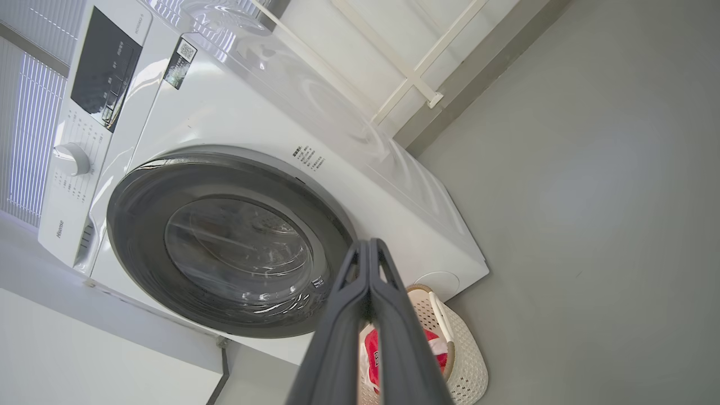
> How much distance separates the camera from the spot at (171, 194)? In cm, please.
The depth is 45.9cm.
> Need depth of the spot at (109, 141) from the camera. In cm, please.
Maybe 44.2cm.
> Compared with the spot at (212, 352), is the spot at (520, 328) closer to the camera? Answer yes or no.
yes
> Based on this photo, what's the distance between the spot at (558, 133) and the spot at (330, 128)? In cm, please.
Estimated: 60.7cm.
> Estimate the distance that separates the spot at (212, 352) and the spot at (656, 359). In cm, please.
Close to 229.4cm.
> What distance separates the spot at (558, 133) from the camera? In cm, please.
70.4cm, roughly.
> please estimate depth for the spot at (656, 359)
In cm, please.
Approximately 35.2cm.
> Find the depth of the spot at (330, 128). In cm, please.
Somewhere near 52.2cm.
